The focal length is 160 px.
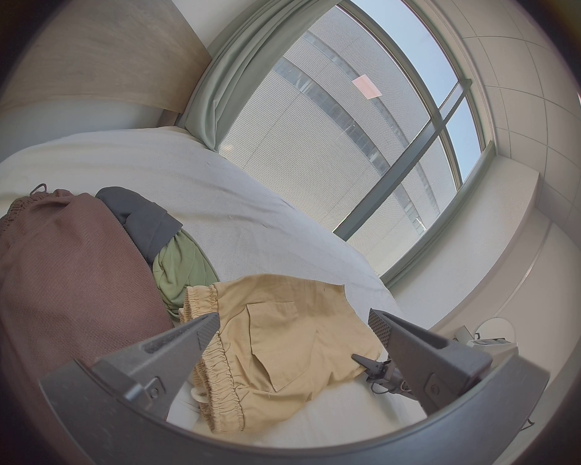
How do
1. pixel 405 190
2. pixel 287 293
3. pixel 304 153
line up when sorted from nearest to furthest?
1. pixel 287 293
2. pixel 304 153
3. pixel 405 190

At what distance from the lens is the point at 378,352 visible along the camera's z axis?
338 mm

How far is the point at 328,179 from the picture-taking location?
1303 mm

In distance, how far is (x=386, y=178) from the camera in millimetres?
1316

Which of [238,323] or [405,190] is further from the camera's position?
[405,190]

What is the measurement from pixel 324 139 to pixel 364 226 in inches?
35.30

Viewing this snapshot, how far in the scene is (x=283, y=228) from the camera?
658 mm

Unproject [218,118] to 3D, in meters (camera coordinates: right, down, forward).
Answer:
(-0.428, -0.679, 0.779)

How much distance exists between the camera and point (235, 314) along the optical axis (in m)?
0.183

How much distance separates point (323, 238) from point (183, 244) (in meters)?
0.868

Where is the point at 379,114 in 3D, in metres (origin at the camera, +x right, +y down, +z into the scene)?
(0.752, -0.998, 1.050)

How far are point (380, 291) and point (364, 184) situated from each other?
0.957m

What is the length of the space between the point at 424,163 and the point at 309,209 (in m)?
1.320

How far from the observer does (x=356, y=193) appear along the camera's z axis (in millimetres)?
1423

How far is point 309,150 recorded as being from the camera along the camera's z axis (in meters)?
1.144

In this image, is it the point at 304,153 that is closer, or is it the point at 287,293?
the point at 287,293

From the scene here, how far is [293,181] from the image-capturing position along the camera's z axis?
49.44 inches

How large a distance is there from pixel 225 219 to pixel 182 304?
0.278 m

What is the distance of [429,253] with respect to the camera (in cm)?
158.7

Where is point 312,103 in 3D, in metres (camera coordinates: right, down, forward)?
(0.158, -0.927, 0.952)

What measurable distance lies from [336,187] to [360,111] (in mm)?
679

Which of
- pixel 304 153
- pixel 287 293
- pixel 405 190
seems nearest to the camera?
pixel 287 293

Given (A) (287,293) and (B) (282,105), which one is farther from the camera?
(B) (282,105)
